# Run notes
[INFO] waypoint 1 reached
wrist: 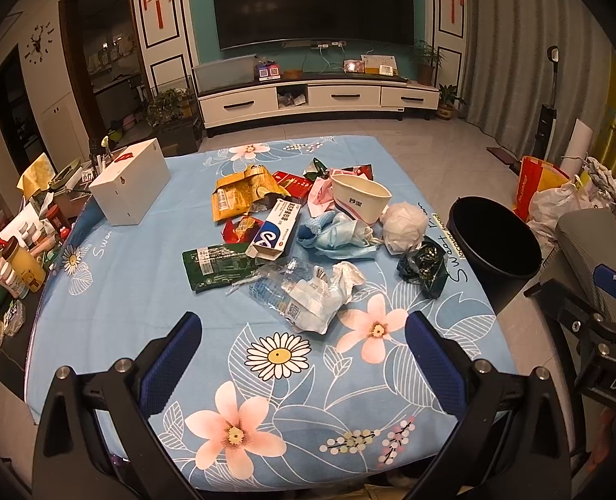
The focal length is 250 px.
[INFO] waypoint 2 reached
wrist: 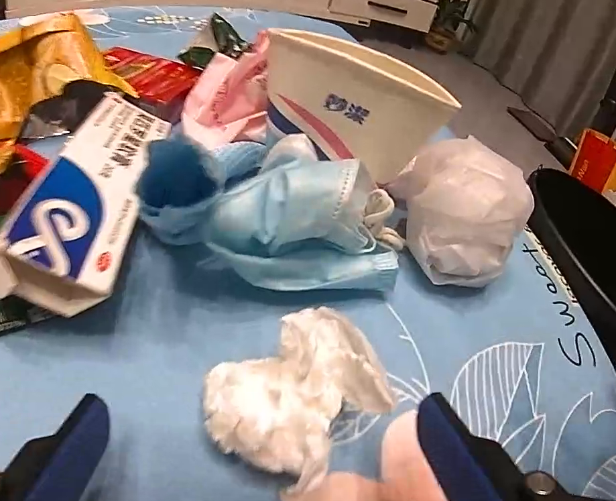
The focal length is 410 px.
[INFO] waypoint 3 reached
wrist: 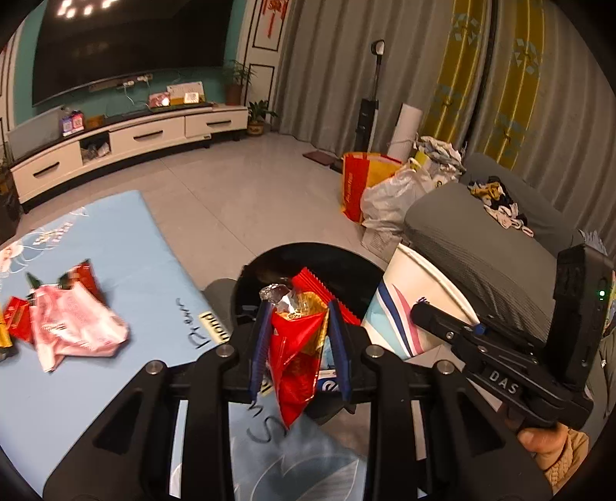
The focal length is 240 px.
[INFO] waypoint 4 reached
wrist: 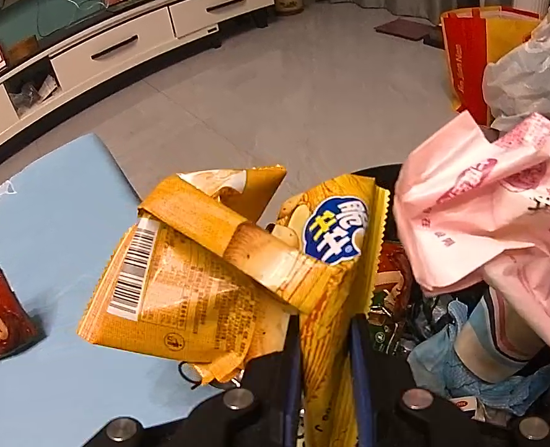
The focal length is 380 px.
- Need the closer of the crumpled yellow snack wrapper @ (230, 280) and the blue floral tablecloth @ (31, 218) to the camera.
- The crumpled yellow snack wrapper.
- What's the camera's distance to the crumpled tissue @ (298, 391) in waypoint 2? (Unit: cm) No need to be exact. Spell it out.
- Twelve centimetres.
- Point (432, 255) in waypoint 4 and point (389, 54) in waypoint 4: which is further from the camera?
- Point (389, 54) in waypoint 4.
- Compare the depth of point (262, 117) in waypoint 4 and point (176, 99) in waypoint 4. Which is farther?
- Point (176, 99) in waypoint 4.
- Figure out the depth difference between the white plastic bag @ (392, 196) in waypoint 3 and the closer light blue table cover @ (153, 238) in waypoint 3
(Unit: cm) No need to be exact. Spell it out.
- Fifty-six centimetres.
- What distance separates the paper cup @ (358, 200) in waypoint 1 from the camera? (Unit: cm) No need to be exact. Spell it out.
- Thirty-three centimetres.
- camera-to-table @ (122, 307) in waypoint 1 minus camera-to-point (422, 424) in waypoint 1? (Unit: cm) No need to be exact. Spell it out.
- Eleven centimetres.
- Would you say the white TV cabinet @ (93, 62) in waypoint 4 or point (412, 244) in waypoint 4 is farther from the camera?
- The white TV cabinet @ (93, 62) in waypoint 4.
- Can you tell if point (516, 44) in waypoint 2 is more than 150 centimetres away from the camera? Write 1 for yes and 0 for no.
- 1
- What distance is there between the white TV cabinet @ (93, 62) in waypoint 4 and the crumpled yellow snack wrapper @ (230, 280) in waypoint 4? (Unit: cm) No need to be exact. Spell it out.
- One hundred seventy-six centimetres.
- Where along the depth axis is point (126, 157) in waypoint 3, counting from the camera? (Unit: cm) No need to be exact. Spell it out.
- One hundred twenty-nine centimetres.
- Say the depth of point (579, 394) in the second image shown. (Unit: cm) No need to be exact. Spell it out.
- Eighteen centimetres.
